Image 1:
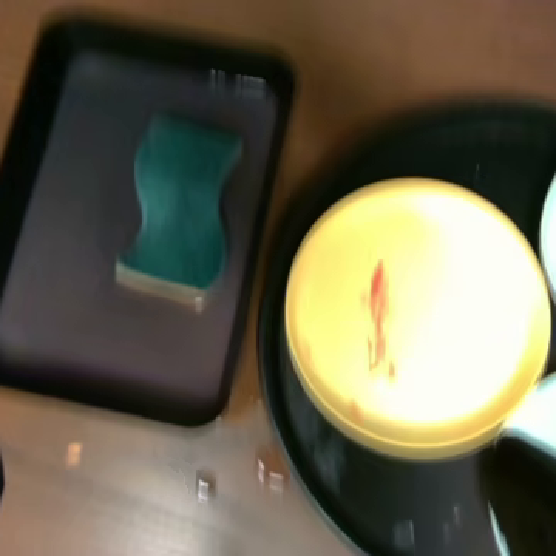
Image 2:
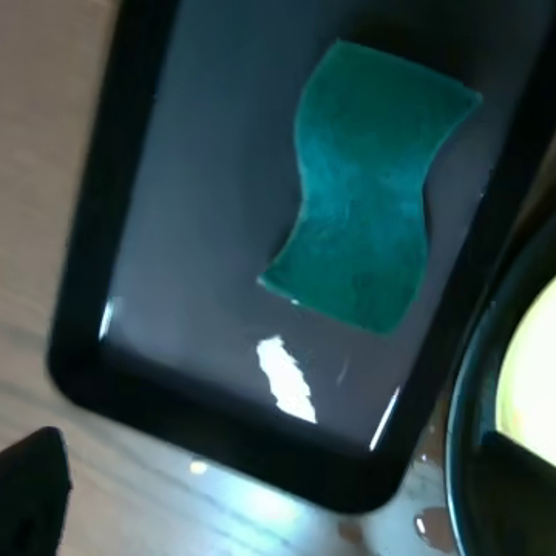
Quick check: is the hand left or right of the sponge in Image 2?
Left.
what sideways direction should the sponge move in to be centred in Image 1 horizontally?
Right.
